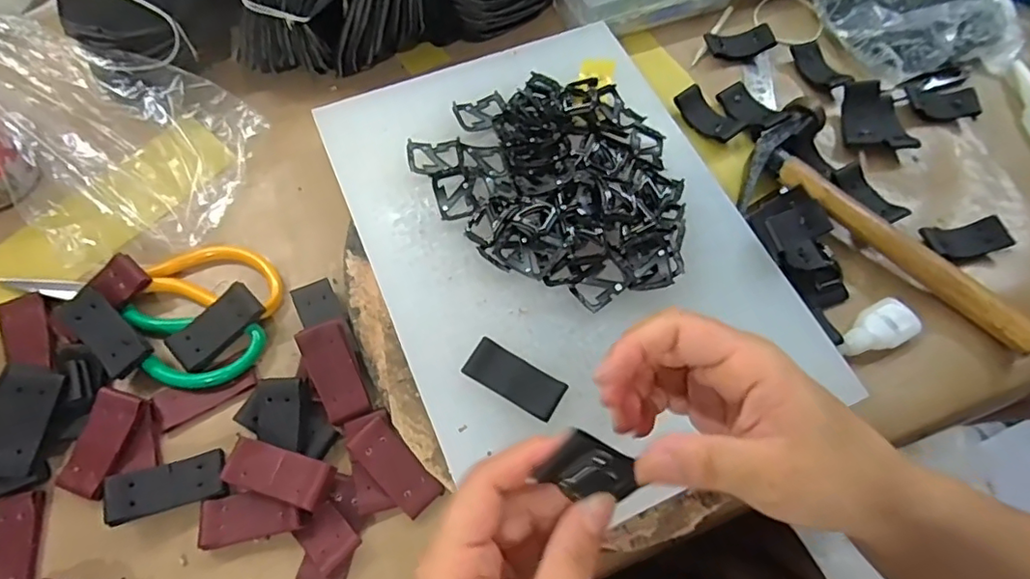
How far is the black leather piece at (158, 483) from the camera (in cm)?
33.9
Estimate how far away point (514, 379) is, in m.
0.34
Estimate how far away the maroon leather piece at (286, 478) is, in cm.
33.3
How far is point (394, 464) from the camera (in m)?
0.34
